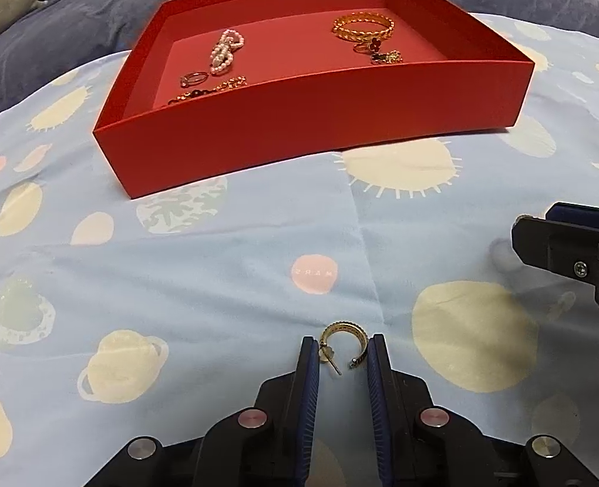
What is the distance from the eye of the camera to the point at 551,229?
104 millimetres

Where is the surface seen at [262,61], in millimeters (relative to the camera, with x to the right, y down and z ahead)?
(-34, -146, 268)

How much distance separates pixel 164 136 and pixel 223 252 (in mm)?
64

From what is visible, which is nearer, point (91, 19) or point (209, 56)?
point (209, 56)

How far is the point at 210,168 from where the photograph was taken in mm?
185

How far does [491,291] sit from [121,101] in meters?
0.222

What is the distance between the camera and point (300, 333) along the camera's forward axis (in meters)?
0.135

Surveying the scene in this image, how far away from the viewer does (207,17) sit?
0.313 m

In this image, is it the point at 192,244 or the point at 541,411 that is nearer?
the point at 541,411

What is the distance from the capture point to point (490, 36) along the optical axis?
186 mm

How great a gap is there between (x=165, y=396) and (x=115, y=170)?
0.377ft

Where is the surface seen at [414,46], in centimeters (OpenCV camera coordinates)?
(9.3, -17.0, 26.8)

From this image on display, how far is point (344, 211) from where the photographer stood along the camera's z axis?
0.550 ft

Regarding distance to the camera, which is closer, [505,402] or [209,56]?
[505,402]

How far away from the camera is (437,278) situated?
143mm

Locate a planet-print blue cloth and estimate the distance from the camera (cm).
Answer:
(225, 264), 15.6 cm

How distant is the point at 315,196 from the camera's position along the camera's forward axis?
0.573 ft

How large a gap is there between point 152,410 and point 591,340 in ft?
0.598
